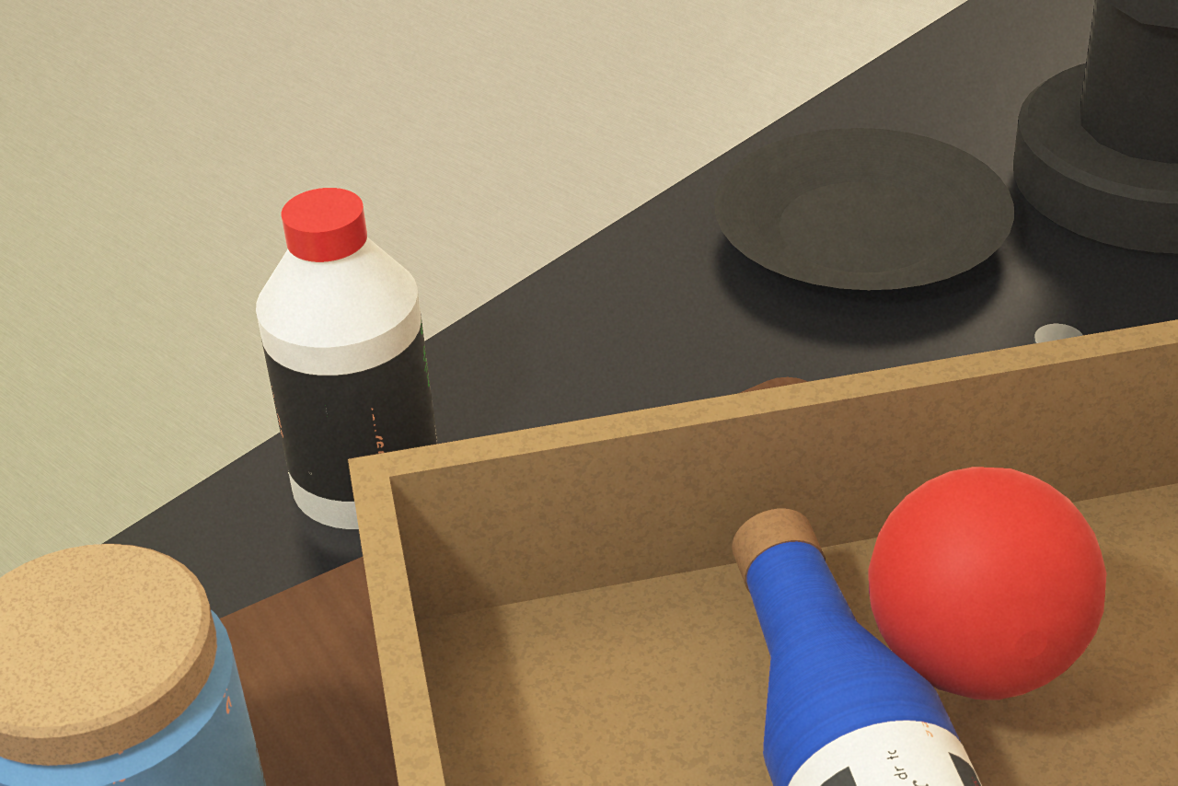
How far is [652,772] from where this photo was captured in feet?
2.005

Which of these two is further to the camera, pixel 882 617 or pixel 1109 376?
pixel 1109 376

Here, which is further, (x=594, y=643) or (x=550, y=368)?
(x=550, y=368)

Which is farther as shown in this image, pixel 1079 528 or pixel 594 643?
pixel 594 643

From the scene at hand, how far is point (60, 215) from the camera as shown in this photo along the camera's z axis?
243.6cm

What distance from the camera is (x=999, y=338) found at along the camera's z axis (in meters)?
0.795

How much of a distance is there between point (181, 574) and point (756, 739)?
214mm

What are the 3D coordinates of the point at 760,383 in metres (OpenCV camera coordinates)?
(0.074, -0.004, 0.778)

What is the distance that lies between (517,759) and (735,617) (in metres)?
0.102

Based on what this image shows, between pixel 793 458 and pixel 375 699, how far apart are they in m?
0.175

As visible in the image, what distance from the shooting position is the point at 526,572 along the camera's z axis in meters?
0.669

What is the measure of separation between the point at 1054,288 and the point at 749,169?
16.0 cm

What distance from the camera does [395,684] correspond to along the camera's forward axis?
551mm

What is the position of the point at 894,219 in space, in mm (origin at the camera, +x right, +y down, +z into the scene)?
(146, -83, 865)

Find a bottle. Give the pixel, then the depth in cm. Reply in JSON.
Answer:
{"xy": [341, 352], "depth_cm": 66.3}

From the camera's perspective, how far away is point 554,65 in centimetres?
269.8

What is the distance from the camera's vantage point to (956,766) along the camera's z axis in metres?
0.540

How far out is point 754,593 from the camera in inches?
24.77
